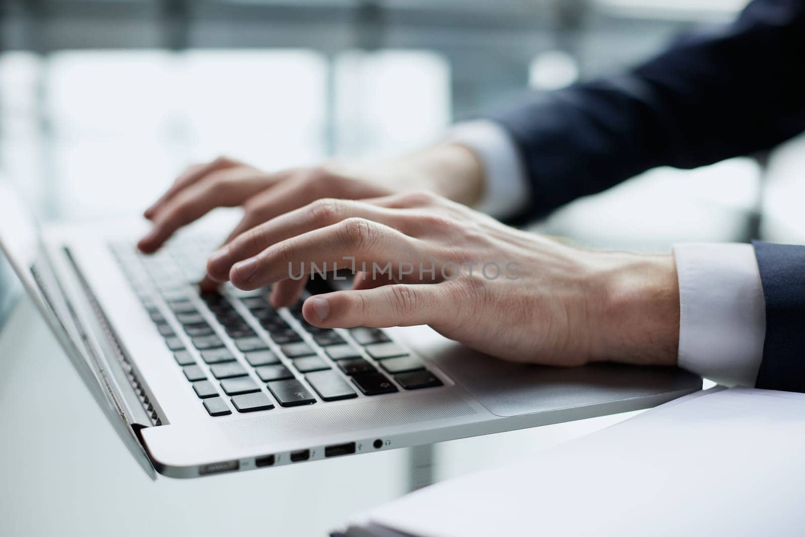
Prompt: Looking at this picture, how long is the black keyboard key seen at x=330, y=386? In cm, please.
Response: 2.4

